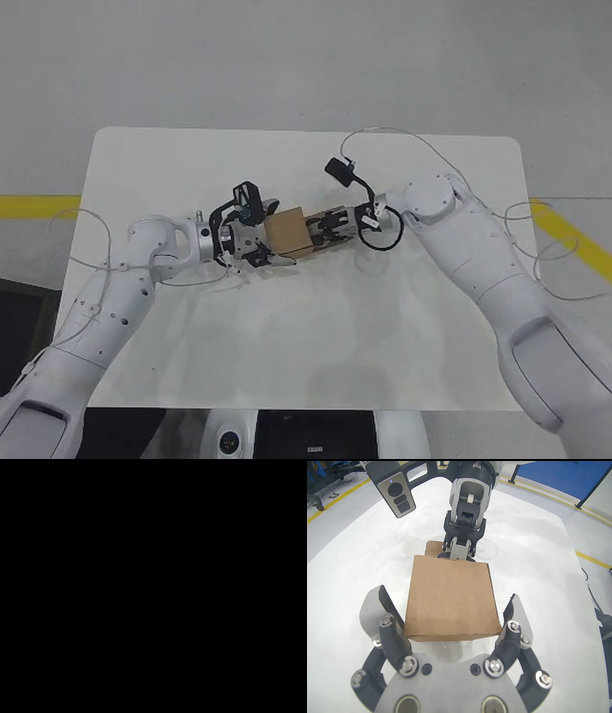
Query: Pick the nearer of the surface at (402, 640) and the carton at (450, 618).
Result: the surface at (402, 640)
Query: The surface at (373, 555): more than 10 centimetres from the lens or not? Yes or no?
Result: yes
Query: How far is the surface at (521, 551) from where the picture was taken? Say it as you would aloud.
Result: twenty-eight centimetres
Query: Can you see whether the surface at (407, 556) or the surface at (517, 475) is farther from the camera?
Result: the surface at (517, 475)
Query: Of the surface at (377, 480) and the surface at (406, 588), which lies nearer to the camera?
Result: the surface at (377, 480)
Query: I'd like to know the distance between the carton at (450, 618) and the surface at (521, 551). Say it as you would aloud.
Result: twenty-eight centimetres
